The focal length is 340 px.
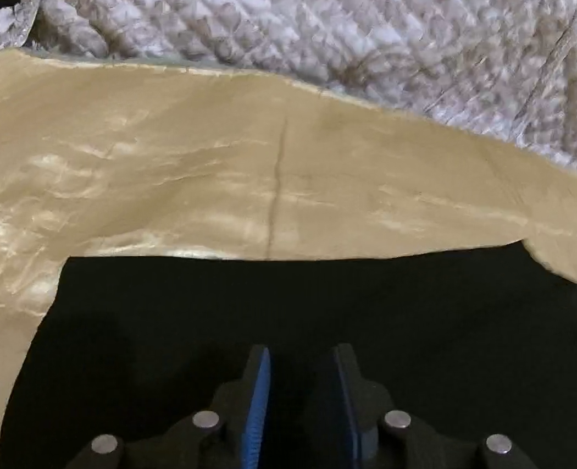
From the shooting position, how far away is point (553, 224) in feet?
0.943

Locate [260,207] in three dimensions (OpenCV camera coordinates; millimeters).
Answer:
(-18, -18, 218)

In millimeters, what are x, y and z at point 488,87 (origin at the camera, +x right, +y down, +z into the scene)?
(300, -232, 413)

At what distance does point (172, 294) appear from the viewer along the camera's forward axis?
0.159 metres

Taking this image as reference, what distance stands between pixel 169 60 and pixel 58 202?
25.7cm

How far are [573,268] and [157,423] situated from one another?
0.370 metres

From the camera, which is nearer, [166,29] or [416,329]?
[416,329]

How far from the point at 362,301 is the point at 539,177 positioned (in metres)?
0.354

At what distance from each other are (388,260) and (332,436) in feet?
0.358

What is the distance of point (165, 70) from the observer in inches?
13.65

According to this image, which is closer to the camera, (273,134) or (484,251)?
(484,251)

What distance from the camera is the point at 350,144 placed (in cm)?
30.0

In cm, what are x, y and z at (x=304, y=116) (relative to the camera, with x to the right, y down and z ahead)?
(1.5, -11.7, 31.9)

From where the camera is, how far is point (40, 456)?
0.300ft

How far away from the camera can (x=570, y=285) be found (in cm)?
21.3

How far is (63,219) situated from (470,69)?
50.9cm

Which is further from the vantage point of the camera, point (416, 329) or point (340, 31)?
point (340, 31)

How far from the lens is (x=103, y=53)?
1.177 feet

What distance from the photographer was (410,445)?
2.43 inches

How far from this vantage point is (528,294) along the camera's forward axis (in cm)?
19.4

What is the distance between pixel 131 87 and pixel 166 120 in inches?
3.20

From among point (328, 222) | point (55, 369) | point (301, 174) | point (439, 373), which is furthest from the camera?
point (301, 174)

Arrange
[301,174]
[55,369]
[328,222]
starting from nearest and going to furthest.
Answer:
[55,369] < [328,222] < [301,174]
